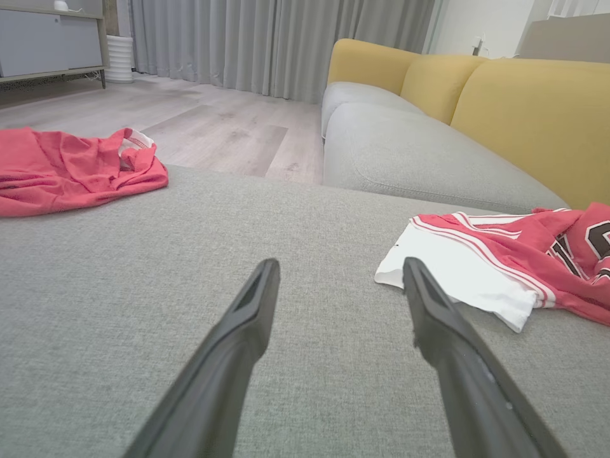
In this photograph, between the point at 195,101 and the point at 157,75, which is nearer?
the point at 195,101

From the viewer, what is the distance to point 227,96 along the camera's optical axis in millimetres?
3088

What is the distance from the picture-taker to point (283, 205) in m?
0.36

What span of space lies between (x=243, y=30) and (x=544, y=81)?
3.20 m

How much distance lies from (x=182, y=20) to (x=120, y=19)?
57.4 cm

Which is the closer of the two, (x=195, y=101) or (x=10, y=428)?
(x=10, y=428)

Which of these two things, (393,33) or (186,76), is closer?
(393,33)

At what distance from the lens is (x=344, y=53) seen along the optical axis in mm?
2567

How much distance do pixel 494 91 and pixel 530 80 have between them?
0.731 ft

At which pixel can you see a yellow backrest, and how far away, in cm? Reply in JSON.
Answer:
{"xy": [568, 108], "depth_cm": 77.8}

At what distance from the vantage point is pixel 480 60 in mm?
1447

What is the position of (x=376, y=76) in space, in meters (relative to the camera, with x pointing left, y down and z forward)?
(-0.598, -1.266, 2.572)

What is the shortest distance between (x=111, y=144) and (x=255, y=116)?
224.7cm

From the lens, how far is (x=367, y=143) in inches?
32.08

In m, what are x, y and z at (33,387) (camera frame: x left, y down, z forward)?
(0.137, 0.080, 0.162)

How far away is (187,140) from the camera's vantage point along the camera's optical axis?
1757 millimetres

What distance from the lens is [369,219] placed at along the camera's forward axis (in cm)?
34.8

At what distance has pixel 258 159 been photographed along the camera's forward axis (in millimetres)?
1631
